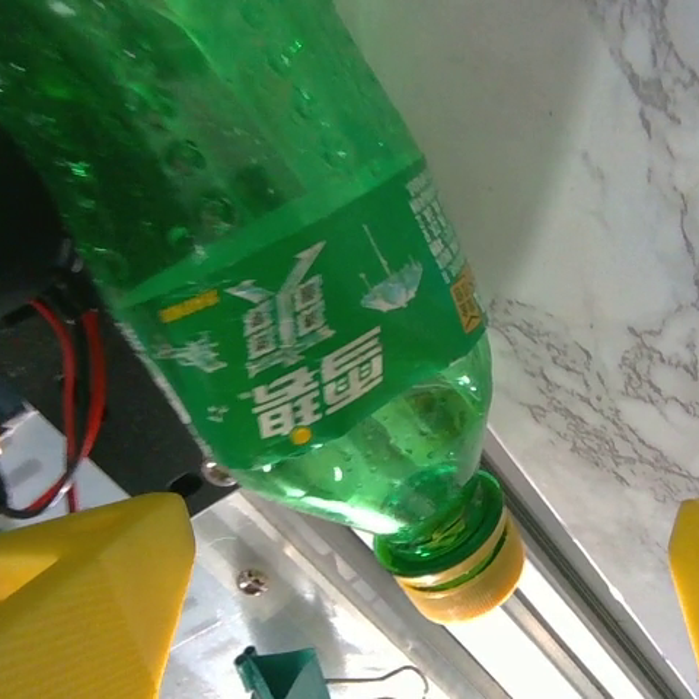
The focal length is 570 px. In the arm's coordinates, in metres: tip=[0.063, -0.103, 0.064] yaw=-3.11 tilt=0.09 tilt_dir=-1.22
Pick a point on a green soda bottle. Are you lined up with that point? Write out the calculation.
Green soda bottle: at (366, 331)
Going straight down, the gripper lands at: (432, 491)
Offset right in the image ≈ -0.010 m
Offset up in the image ≈ 0.033 m
Image right, in the arm's axes = (cos(yaw), sin(yaw)) = (cos(-3.11), sin(-3.11)) = (-1.000, -0.032)
Image up, in the arm's axes = (-sin(yaw), cos(yaw)) = (0.032, -1.000)
Move = offset right × image right + offset up × image up = -0.010 × (-1.000, -0.032) + 0.033 × (0.032, -1.000) = (0.011, -0.033) m
Goal = tip + move = (0.063, -0.103) + (0.011, -0.033) = (0.074, -0.136) m
Distance to move = √(0.011² + (-0.033)²) = 0.035 m
Lined up (within 0.02 m)? 0.035 ≥ 0.02, so no
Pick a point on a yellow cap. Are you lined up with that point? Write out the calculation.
Yellow cap: at (482, 593)
Going straight down, the gripper lands at: (432, 491)
Offset right in the image ≈ 0.011 m
Offset up in the image ≈ -0.033 m
Image right, in the arm's axes = (cos(yaw), sin(yaw)) = (cos(-3.11), sin(-3.11)) = (-1.000, -0.032)
Image up, in the arm's axes = (-sin(yaw), cos(yaw)) = (0.032, -1.000)
Move = offset right × image right + offset up × image up = 0.011 × (-1.000, -0.032) + (-0.033) × (0.032, -1.000) = (-0.012, 0.033) m
Goal = tip + move = (0.063, -0.103) + (-0.012, 0.033) = (0.051, -0.070) m
Distance to move = √((-0.012)² + 0.033²) = 0.035 m
Lined up (within 0.02 m)? 0.035 ≥ 0.02, so no
